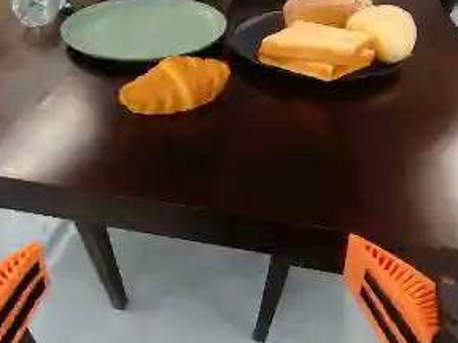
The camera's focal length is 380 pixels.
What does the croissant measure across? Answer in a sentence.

To fit around the croissant, the fingers should spread 2.6 inches.

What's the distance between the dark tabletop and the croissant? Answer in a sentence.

The actual distance between the dark tabletop and the croissant is close to 5.9 inches.

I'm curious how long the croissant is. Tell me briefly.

Lengthwise, the croissant comes in at around 4.7 inches.

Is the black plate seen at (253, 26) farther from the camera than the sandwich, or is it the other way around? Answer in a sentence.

Comparing the sandwich and the black plate seen at (253, 26), the more distant object is the black plate.

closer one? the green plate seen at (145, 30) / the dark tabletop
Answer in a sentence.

Weighing the green plate seen at (145, 30) against the dark tabletop for camera distance, the nearer is the dark tabletop.

